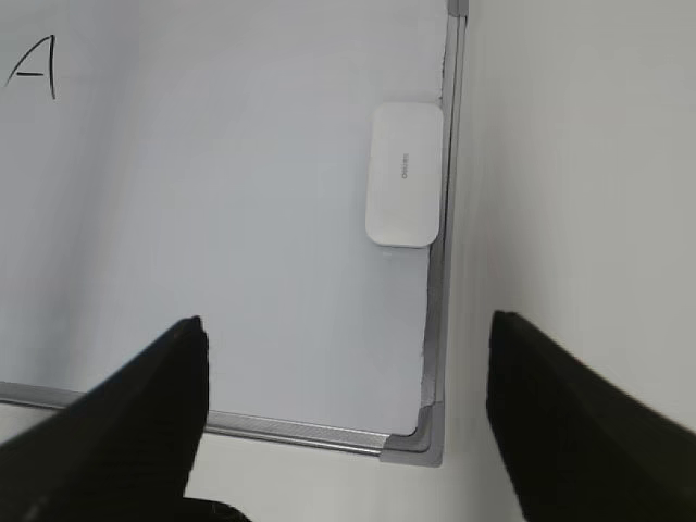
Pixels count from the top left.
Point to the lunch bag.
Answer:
no lunch bag in this image
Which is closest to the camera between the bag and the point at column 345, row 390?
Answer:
no bag visible
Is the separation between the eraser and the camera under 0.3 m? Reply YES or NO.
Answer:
NO
